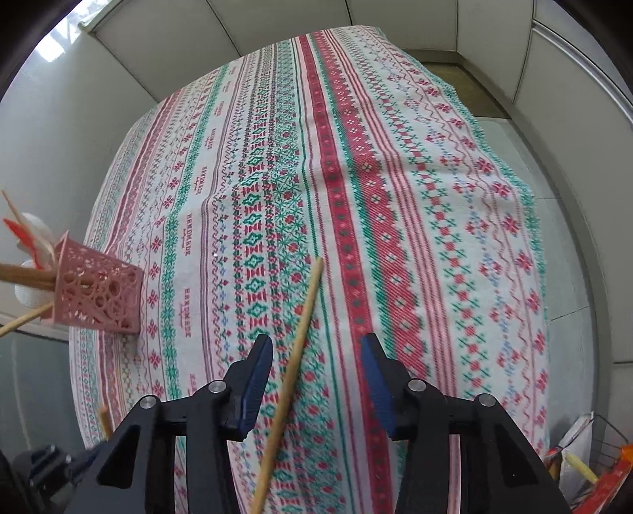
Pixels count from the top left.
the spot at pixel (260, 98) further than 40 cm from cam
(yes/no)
No.
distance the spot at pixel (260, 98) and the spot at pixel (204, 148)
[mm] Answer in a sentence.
Measured in 3D, the distance from the spot at pixel (260, 98) to the spot at pixel (204, 148) is 99 mm.
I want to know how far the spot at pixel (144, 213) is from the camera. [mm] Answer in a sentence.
From where the picture was taken, the spot at pixel (144, 213) is about 245 mm away.
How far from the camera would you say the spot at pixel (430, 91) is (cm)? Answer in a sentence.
Looking through the camera, the spot at pixel (430, 91) is about 18.3 cm away.
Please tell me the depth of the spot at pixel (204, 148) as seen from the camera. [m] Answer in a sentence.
The spot at pixel (204, 148) has a depth from the camera of 0.243 m.
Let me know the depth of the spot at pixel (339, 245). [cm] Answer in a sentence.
The z-distance from the camera to the spot at pixel (339, 245) is 16.3 cm.
